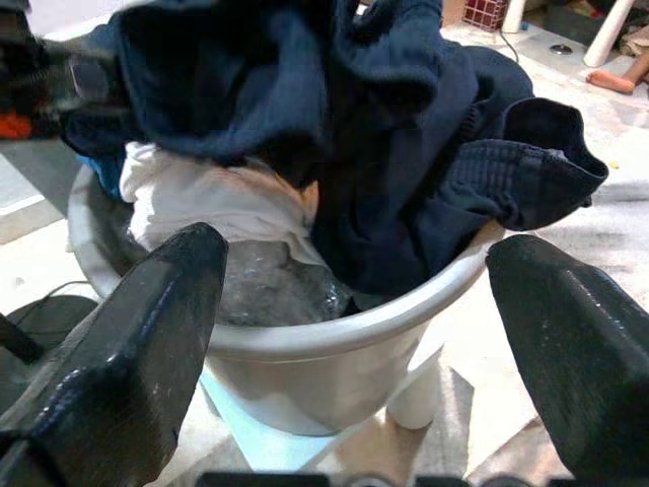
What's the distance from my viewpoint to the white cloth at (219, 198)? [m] 0.245 m from the camera.
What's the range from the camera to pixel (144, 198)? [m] That's 0.257 m.
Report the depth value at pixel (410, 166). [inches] Estimated at 9.5 in.
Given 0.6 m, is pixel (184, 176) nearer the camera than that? yes
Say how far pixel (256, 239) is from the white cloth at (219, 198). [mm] Around 35 mm.
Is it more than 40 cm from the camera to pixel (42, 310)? yes
